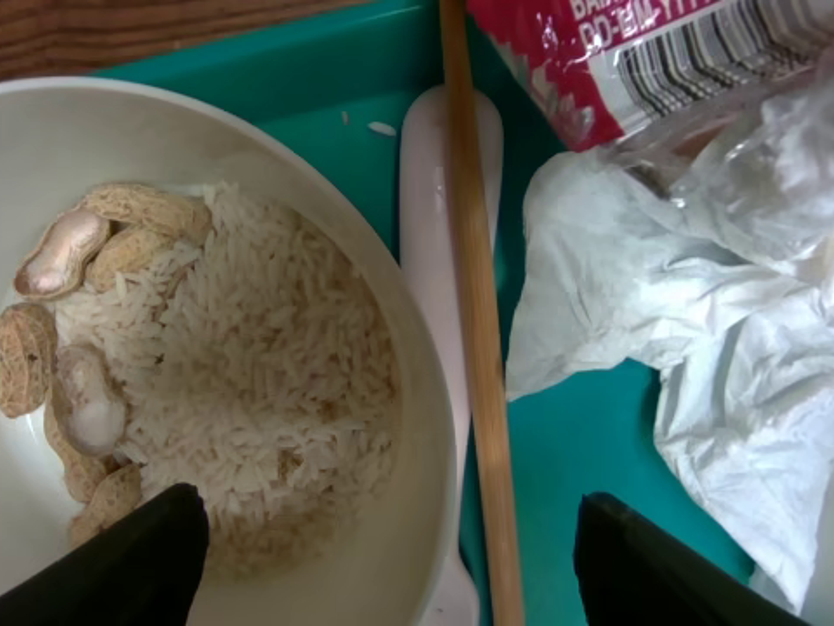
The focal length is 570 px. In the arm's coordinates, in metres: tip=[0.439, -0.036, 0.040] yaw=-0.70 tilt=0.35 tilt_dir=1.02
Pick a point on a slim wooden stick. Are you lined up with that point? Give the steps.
Slim wooden stick: pixel (466, 179)
Spot straight below the gripper: (394, 460)
Gap right in the picture ≈ 0.014 m
Gap up in the picture ≈ 0.058 m
Picture right, in the arm's axes = (cos(yaw), sin(yaw)) = (cos(-0.70), sin(-0.70)) = (0.765, -0.644)
Picture up, in the arm's axes = (-sin(yaw), cos(yaw)) = (0.644, 0.765)
Move = gap right × picture right + gap up × picture up = 0.014 × (0.765, -0.644) + 0.058 × (0.644, 0.765) = (0.048, 0.035) m
Target = tip + move = (0.439, -0.036) + (0.048, 0.035) = (0.487, -0.001) m
Distance to move = √(0.048² + 0.035²) = 0.059 m
Lined up (within 0.02 m)? 0.059 ≥ 0.02, so no
